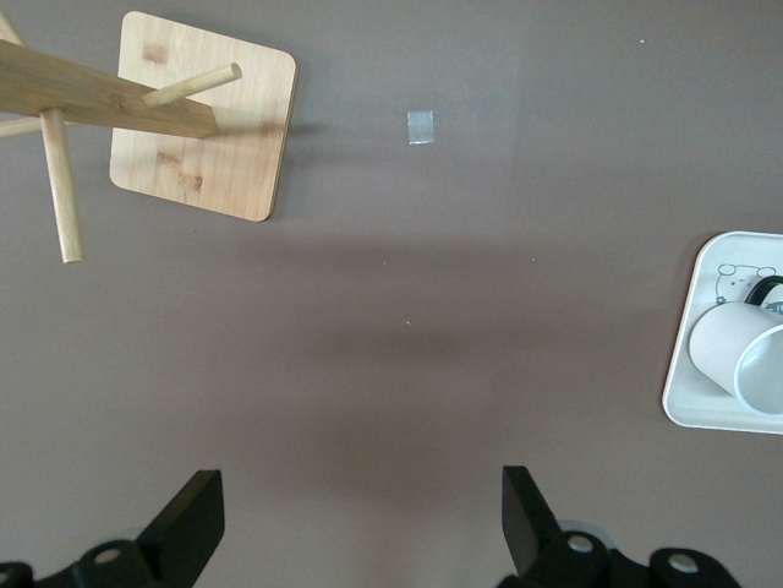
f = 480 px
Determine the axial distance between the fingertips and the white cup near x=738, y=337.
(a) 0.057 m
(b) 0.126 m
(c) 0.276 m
(c) 0.276 m
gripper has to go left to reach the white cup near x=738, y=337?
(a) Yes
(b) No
(b) No
